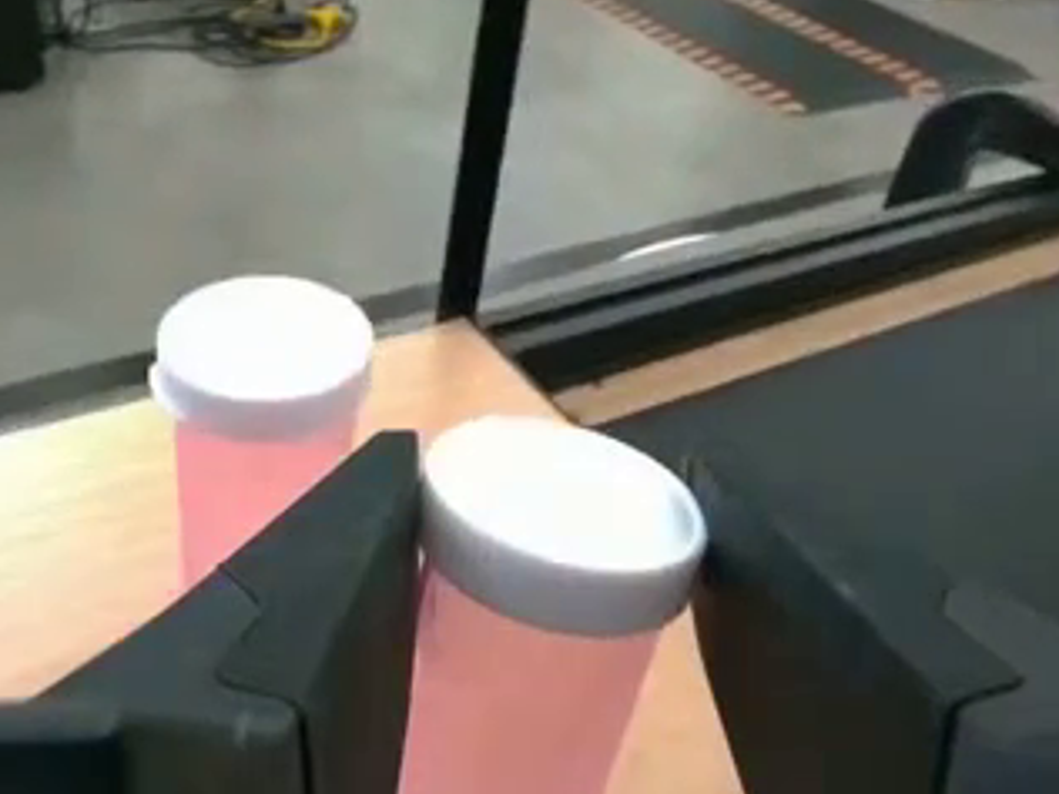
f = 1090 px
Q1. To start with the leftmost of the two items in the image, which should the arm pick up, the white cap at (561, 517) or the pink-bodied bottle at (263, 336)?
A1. the pink-bodied bottle

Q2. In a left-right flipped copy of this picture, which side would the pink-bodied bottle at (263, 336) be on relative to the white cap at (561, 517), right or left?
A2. right

